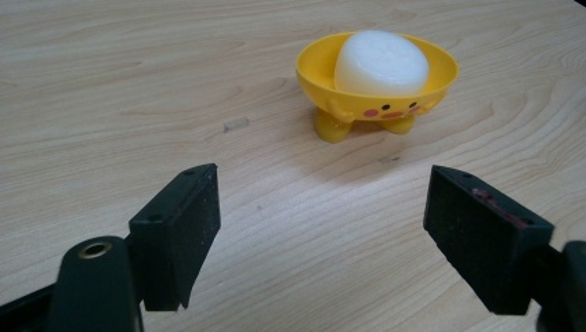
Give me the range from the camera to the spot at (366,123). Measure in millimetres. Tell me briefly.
Somewhere near 260 mm.
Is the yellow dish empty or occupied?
Occupied by a white rounded object
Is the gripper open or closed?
The gripper is open.
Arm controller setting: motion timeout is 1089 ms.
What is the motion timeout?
1089 ms
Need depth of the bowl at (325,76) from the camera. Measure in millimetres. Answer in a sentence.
It's roughly 235 mm from the lens.
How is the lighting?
Fairly dim but clear enough
